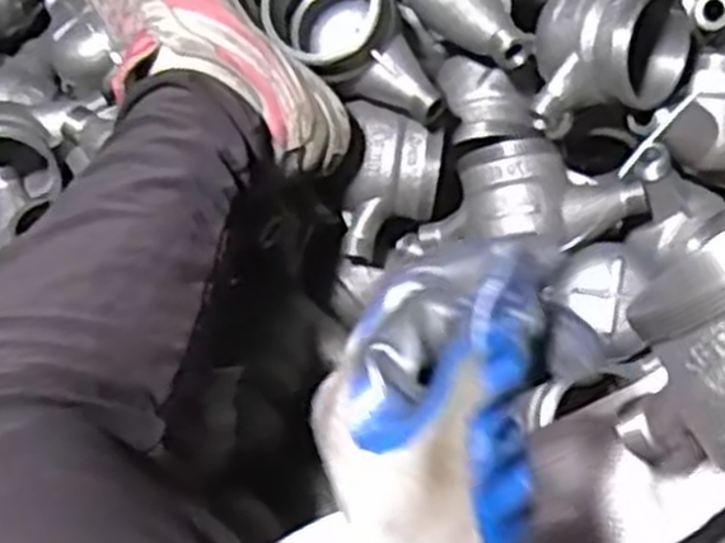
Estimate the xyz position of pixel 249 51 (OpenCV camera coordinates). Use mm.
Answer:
(-64, -127, 583)

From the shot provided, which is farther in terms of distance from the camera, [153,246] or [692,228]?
[692,228]

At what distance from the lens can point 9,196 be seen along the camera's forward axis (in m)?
0.714

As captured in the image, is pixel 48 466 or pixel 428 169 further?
pixel 428 169

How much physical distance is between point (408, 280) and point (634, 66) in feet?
1.252

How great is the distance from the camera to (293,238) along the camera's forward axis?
2.351 feet

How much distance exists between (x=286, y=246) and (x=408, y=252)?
8.9 cm

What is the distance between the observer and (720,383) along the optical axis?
11.64 inches

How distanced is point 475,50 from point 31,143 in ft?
1.073

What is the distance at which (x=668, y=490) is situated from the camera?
15.83 inches

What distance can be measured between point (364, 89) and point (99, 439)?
370 millimetres

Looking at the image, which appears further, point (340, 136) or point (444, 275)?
point (340, 136)

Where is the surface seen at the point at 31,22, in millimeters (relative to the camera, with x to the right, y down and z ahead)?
(-284, -214, 890)

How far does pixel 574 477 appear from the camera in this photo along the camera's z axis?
412 millimetres

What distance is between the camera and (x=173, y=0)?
584mm

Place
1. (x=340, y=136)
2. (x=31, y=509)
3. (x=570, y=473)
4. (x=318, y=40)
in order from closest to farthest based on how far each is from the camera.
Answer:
(x=31, y=509), (x=570, y=473), (x=340, y=136), (x=318, y=40)

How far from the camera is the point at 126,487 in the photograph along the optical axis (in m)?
0.346

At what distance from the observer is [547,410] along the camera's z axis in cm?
62.8

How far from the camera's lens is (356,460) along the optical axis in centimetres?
27.9

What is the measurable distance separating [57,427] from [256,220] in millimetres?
376

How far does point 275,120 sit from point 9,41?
1.298ft

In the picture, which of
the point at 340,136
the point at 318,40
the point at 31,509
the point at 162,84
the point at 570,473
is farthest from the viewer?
the point at 318,40

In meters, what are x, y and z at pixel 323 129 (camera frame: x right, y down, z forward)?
(-0.023, -0.087, 0.607)
